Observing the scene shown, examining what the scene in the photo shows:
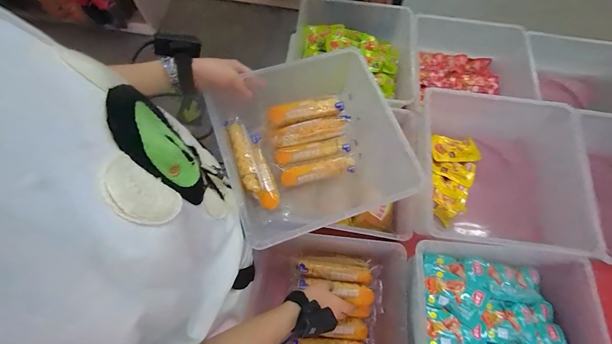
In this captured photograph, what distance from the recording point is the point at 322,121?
57.2cm

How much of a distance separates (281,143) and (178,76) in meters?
0.21

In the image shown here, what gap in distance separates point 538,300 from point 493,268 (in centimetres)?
10.4

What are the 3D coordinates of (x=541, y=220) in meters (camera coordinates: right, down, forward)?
(0.504, 0.103, 0.615)

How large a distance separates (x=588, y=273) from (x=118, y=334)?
65.8cm

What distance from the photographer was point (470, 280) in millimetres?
489

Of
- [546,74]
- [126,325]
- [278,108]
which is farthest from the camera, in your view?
[546,74]

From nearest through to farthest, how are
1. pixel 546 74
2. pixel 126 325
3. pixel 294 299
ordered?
pixel 126 325 → pixel 294 299 → pixel 546 74

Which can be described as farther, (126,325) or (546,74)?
(546,74)

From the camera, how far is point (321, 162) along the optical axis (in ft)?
1.89

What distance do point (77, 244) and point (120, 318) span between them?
0.06m

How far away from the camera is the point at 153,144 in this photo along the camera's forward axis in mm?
264

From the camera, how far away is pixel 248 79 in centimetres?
49.7

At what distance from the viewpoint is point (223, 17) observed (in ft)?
6.19

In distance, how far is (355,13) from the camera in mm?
776

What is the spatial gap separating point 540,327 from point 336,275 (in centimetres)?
35.9

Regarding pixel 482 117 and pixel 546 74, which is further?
pixel 546 74

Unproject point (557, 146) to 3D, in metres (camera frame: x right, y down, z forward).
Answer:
(0.515, -0.052, 0.589)

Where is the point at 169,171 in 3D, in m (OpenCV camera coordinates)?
(-0.131, 0.000, 0.277)

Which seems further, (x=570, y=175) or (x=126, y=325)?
(x=570, y=175)

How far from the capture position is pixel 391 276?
58.0cm

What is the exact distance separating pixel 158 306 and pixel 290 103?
425 millimetres

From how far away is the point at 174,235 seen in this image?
24.6 cm
